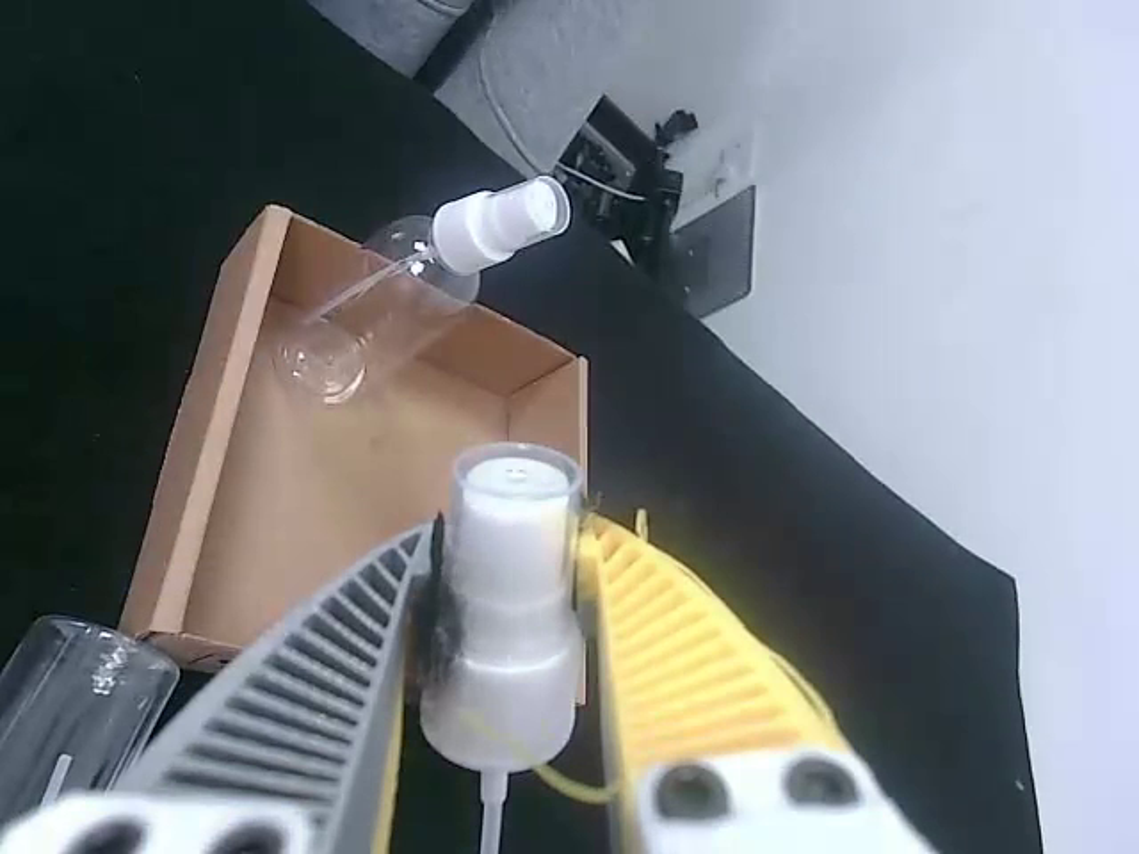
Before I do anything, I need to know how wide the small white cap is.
roughly 0.8 in
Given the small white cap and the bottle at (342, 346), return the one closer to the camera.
the small white cap
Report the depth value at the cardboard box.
roughly 12.4 in
